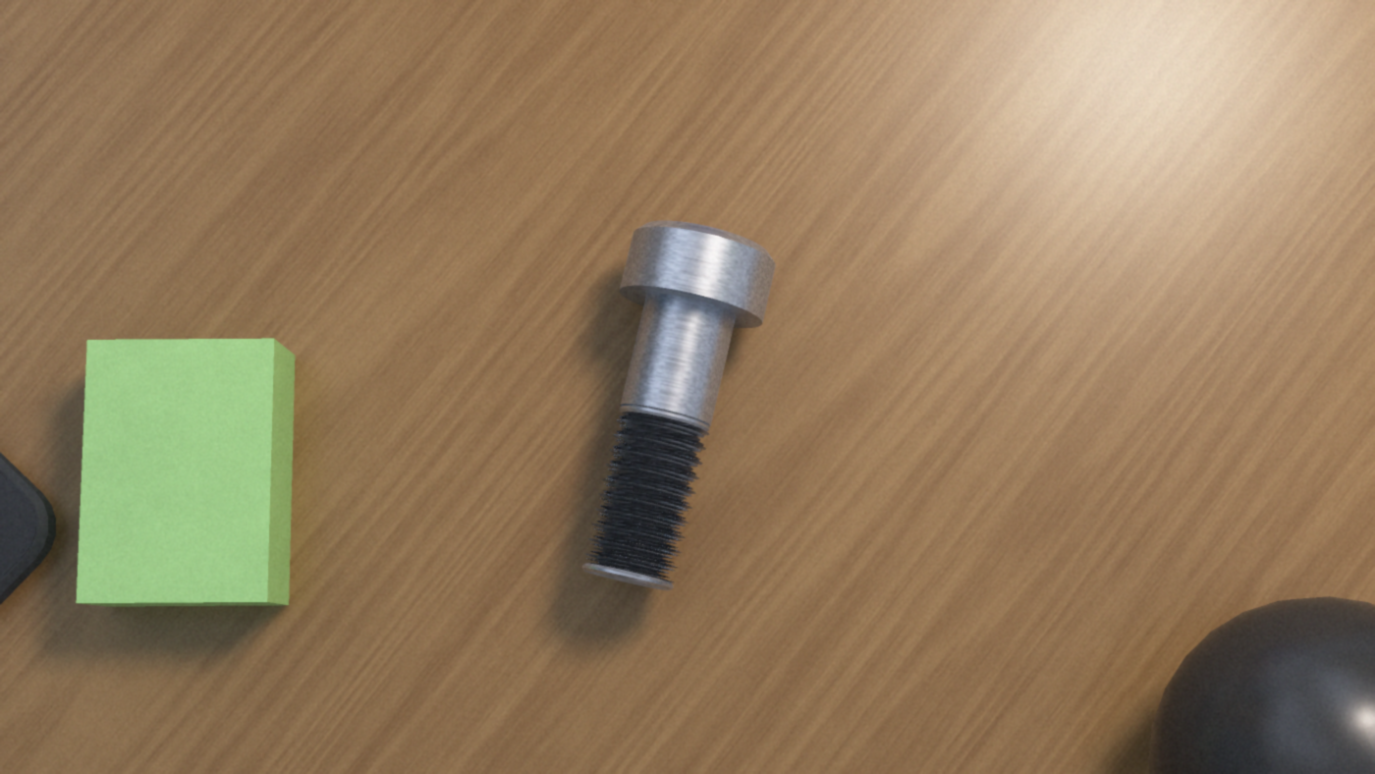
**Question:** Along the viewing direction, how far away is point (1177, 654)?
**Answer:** 39.6 cm.

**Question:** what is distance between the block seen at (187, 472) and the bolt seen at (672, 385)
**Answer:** 10.1 cm.

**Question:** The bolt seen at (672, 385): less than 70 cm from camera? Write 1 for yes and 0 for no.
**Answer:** 1

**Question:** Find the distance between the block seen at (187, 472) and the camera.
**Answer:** 38.1 cm.

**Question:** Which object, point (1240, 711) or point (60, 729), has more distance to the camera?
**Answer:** Point (60, 729).

